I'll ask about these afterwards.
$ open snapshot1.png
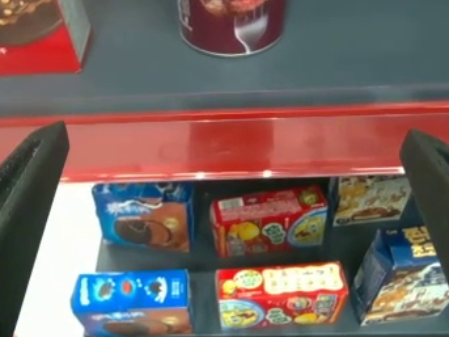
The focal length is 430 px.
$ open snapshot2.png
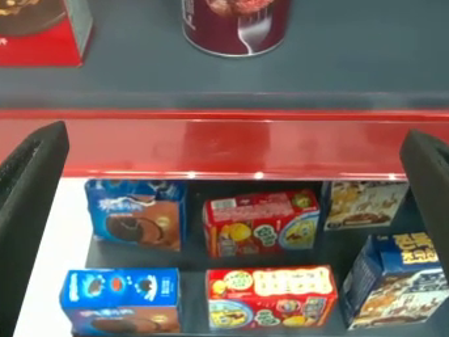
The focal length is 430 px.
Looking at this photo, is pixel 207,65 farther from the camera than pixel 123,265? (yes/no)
No
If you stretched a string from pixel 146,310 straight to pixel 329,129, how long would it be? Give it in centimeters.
About 34.9 cm
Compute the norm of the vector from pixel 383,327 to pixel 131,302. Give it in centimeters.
About 31.0 cm
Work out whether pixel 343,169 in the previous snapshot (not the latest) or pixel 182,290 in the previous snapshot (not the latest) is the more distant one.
Pixel 182,290 in the previous snapshot (not the latest)
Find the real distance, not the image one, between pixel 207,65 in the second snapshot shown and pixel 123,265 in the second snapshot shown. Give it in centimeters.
About 41.2 cm
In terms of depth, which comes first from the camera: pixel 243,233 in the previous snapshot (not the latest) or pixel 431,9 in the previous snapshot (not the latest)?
Pixel 431,9 in the previous snapshot (not the latest)
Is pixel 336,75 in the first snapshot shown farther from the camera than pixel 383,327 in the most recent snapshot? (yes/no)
No
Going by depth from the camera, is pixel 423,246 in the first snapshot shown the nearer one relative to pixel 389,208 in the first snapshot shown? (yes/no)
Yes
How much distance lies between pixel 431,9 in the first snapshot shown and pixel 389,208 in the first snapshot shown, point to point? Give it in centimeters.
About 38.1 cm
